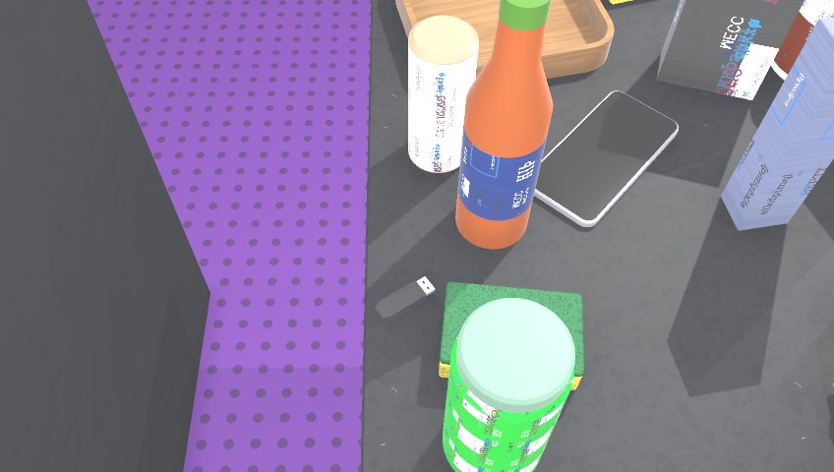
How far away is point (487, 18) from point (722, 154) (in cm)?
26.8

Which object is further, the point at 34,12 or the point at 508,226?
the point at 34,12

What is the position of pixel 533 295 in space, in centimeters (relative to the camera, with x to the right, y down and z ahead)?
(8.6, 4.4, 56.8)

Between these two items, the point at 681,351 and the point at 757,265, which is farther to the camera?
the point at 757,265

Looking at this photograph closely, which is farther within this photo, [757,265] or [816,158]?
[757,265]

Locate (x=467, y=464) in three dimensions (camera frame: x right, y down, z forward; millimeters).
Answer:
(32, 145, 487)

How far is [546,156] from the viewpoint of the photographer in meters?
0.67

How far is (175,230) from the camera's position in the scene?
4.218 ft

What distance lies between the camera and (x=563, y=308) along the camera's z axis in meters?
0.56

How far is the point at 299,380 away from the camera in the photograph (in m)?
1.41

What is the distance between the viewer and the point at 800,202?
617 mm

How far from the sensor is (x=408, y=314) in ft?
1.94

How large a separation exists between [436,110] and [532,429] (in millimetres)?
277

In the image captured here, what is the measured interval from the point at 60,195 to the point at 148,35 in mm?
1205

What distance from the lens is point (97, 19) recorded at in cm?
196.5

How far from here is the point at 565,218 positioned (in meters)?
0.64

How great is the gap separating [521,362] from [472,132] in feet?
0.61
